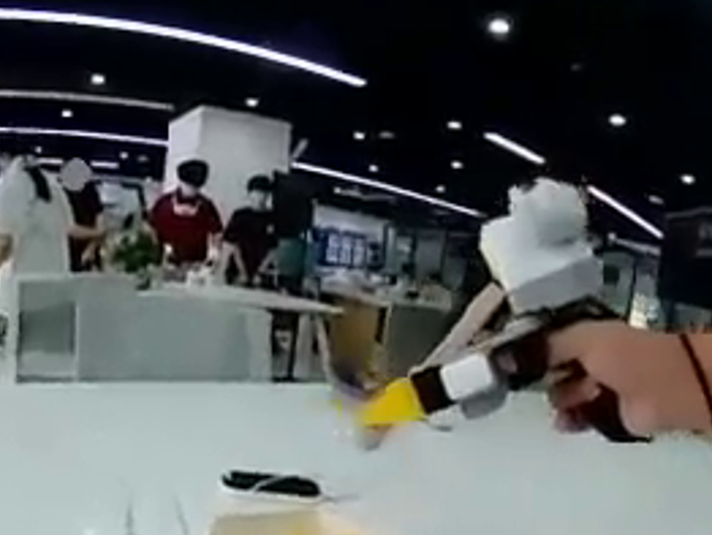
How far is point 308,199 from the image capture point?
14.605 feet

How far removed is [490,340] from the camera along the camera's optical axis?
35.7 centimetres

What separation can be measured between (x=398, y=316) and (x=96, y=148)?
12.626 ft

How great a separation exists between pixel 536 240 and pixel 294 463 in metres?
0.542

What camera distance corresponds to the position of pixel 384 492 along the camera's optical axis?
713 millimetres

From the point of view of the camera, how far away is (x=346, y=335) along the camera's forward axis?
198.87 inches

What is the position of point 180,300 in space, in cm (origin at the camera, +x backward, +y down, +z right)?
(-120.5, 6.6, -37.6)

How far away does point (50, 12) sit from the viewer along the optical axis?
332.7 cm

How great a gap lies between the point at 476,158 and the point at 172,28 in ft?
11.746

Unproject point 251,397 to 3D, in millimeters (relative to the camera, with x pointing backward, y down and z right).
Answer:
(-1077, 252, -202)

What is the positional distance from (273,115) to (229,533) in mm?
6130

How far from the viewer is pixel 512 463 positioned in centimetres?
95.8

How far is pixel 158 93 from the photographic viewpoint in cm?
571.1

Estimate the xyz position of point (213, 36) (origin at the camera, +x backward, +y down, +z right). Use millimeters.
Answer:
(-4060, -1801, -924)

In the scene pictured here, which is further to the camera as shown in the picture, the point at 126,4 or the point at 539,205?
the point at 126,4

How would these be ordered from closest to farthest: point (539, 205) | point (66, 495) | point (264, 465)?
point (539, 205)
point (66, 495)
point (264, 465)

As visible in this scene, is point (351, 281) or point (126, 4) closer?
point (126, 4)

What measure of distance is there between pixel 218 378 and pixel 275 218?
3.263 meters

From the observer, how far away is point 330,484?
706mm

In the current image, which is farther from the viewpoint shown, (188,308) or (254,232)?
(254,232)

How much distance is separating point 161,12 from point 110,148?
2702 mm

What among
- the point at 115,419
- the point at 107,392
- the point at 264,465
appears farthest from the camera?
the point at 107,392

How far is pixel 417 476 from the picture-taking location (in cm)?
80.2
